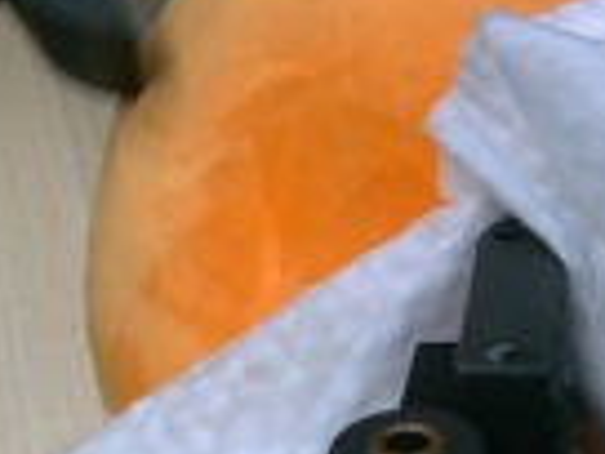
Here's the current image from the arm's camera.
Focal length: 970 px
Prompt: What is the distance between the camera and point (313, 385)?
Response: roughly 9.2 centimetres

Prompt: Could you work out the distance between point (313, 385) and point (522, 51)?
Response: roughly 3.6 centimetres

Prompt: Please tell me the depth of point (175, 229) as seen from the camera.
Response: roughly 12.4 centimetres

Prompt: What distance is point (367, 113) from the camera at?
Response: roughly 11.1 centimetres

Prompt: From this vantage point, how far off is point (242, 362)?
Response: roughly 9.5 centimetres

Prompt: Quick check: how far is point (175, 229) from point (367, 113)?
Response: roughly 2.9 centimetres

